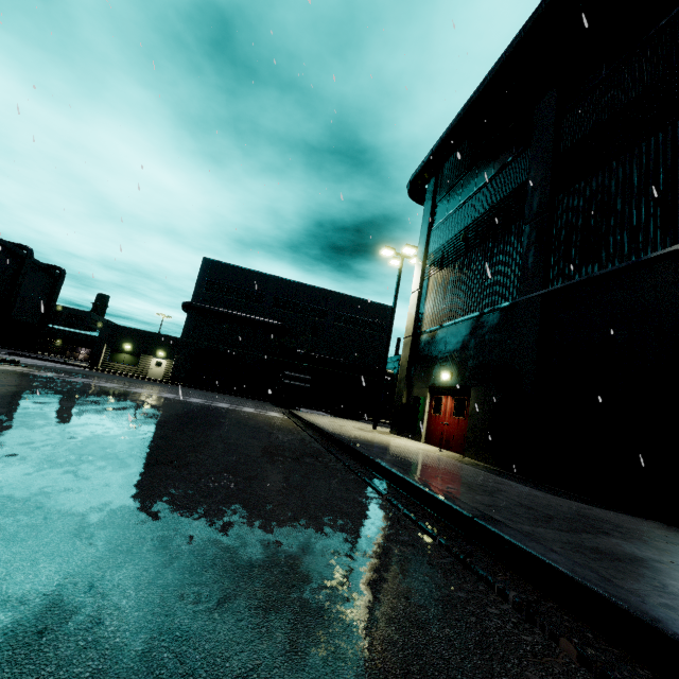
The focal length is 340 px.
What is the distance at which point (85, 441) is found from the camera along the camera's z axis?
4844 millimetres

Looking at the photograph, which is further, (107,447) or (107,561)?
(107,447)

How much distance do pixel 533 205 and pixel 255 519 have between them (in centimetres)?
1155

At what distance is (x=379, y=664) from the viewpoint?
1.63 metres

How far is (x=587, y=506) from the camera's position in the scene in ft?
19.1

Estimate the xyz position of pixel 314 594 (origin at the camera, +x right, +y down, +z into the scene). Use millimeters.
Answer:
(-156, 1593, 2119)

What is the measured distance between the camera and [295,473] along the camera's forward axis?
534cm

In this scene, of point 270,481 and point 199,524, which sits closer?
point 199,524

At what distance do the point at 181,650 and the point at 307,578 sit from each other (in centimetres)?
96

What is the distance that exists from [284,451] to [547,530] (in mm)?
4955

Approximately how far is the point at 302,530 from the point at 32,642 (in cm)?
201

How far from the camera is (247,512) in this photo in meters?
3.29

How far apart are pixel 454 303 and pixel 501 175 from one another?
510cm

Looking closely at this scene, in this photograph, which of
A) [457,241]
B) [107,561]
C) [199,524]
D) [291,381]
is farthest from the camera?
[291,381]

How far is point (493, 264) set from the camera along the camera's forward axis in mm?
12117

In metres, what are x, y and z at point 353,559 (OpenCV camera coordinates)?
(0.11, 1.76, 2.71)

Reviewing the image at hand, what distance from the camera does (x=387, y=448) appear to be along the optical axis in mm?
9312

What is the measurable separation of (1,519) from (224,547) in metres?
1.50

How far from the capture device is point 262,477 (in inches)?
185

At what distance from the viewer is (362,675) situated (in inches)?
61.0

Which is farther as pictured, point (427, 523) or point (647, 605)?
point (427, 523)

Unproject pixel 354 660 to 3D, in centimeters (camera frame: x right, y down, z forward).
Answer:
(7, 154, 163)

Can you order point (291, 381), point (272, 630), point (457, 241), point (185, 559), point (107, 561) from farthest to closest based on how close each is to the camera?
point (291, 381)
point (457, 241)
point (185, 559)
point (107, 561)
point (272, 630)
